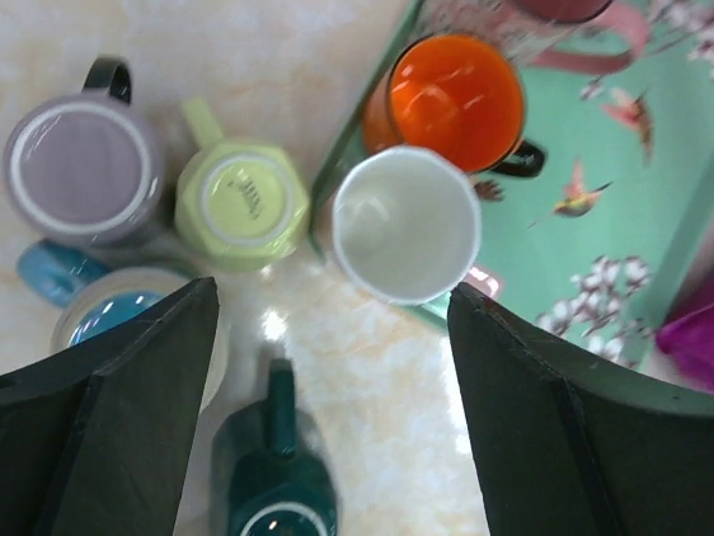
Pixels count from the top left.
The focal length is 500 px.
Query: Do the gripper's fingertips sit within 50cm of the tray seen at column 595, row 276, measured in a straight line? True or false?
Result: True
Query: For the green mug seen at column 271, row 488 to reach the tray seen at column 595, row 276, which depth direction relative to the camera is needed: farther or closer?
Result: Farther
Query: vertically in the picture, does the green mug go down or up to reach the tray seen at column 595, row 276?
Result: Up
Query: Without moving the green mug, would the gripper need to be moved left to get in line with it? True or false?
Result: True
Query: Seen from the wrist camera, is moving the green mug toward the black handle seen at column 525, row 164 a move to the right or to the left?
Result: Right
Query: Toward the black handle, does the green mug need to move up or down in the image?
Result: Up
